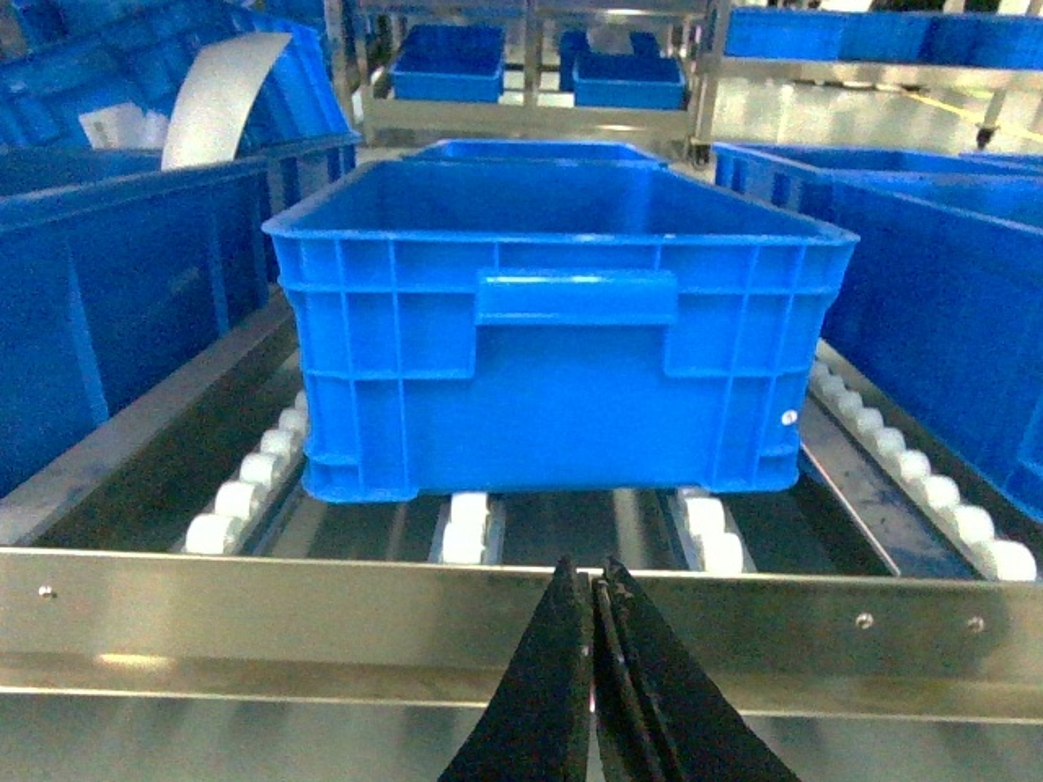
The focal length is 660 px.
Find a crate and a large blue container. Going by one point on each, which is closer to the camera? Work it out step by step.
Crate: at (519, 326), depth ≈ 34.7 cm
Large blue container: at (132, 264), depth ≈ 46.4 cm
Compare the depths: 34.7 < 46.4
Answer: crate
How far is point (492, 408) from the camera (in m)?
0.370
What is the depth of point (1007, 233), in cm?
40.8
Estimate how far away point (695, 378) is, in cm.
37.2
